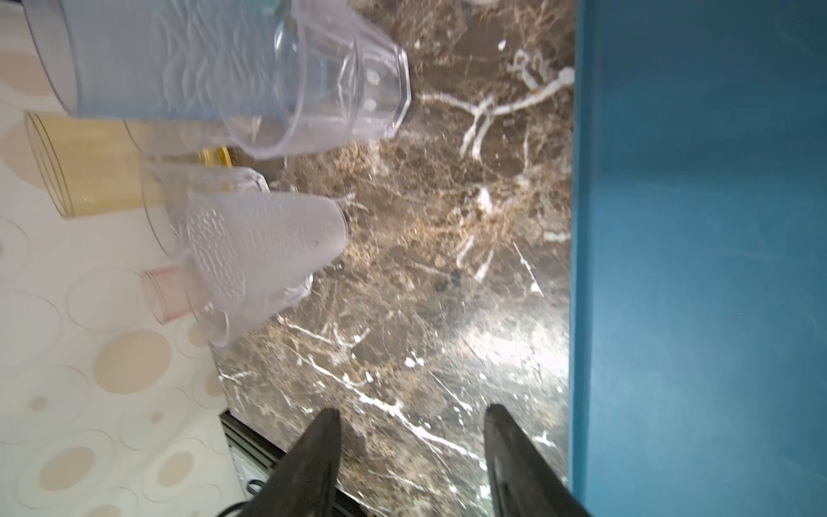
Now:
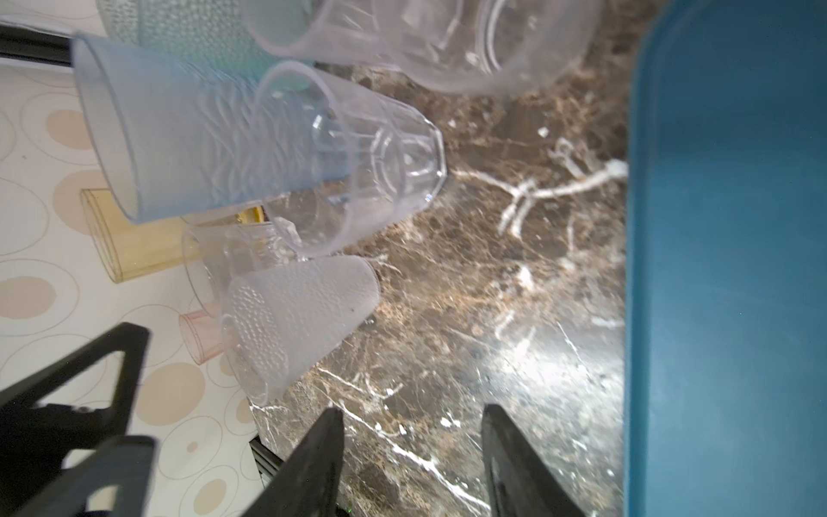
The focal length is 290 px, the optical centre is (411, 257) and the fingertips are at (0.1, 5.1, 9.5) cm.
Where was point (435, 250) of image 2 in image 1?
[401, 182]
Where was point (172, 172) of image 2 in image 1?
[117, 55]
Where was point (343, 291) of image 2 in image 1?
[307, 223]
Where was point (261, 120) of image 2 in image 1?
[217, 19]
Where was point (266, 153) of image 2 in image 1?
[224, 57]
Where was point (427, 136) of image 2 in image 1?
[392, 55]
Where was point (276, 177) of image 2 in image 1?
[235, 90]
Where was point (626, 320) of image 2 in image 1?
[573, 232]
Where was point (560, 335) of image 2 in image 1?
[515, 255]
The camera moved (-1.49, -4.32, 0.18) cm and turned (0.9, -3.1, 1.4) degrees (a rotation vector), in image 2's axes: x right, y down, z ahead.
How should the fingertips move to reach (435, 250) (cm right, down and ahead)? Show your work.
In image 1: (401, 182)
Lens distortion: small, but non-square pixels can throw off triangulation
Depth by eye ≈ 21.2 cm
Right of the camera = (x - centre x) × depth / focal length = (435 - 411) × 21.2 / 290 = 1.8 cm
Down from the camera = (y - centre y) × depth / focal length = (250 - 257) × 21.2 / 290 = -0.5 cm
From the fingertips = (right, down, depth) - fingertips = (1.8, -0.5, 21.2) - (0.1, 5.1, 9.5) = (1.7, -5.6, 11.7) cm
Between the fingers? no
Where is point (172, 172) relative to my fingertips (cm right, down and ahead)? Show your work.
In image 1: (117, 55)
Lens distortion: small, but non-square pixels can throw off triangulation
Depth by eye ≈ 13.9 cm
Right of the camera ≈ -11.5 cm
Down from the camera ≈ -3.8 cm
From the fingertips = (right, down, depth) - fingertips = (-11.5, -3.8, 13.9) - (0.1, 5.1, 9.5) = (-11.6, -8.9, 4.4) cm
Between the fingers? no
